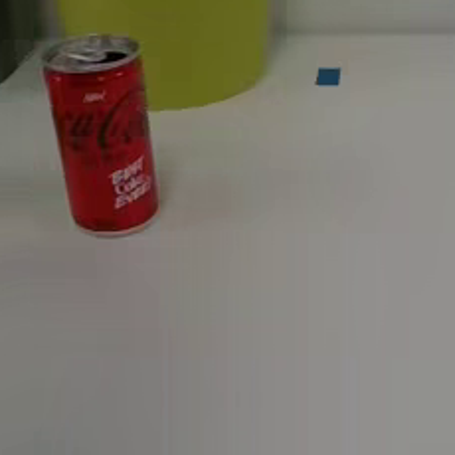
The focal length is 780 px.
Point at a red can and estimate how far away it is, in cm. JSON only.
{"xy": [97, 99], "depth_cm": 40.1}
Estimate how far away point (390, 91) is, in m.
0.598
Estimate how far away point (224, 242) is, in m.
0.438
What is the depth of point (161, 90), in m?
0.583
